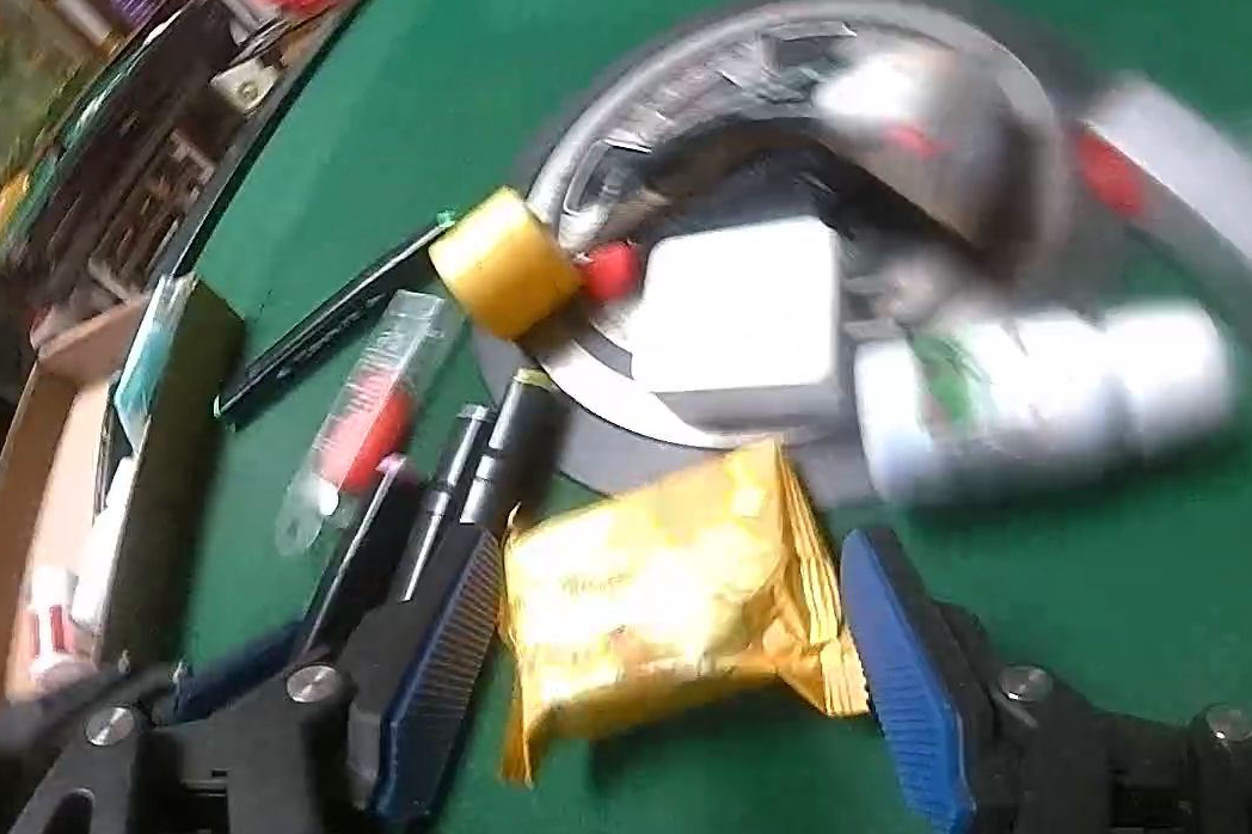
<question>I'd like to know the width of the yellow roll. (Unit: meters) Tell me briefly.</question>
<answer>Around 0.035 m across.</answer>
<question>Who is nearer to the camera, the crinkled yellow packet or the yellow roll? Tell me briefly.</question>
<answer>The nearer one is the crinkled yellow packet.</answer>
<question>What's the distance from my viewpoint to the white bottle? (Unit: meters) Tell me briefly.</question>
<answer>It's 0.126 m away.</answer>
